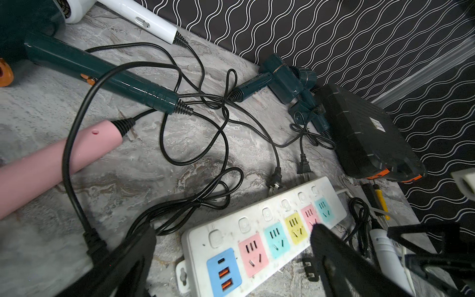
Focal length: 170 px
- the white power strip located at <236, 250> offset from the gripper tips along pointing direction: 0.056 meters.
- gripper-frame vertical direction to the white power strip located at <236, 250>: Down.
